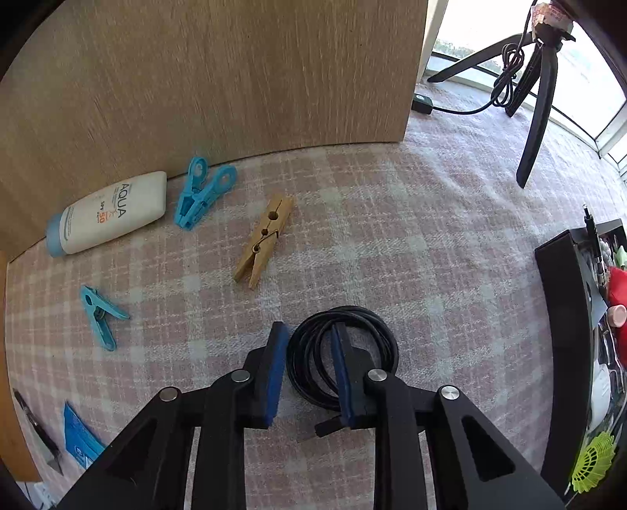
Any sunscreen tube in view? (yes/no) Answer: Yes
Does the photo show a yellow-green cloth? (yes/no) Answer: No
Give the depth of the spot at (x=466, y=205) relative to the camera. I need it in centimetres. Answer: Close to 15.1 centimetres.
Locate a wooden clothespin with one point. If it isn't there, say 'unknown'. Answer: (x=263, y=239)
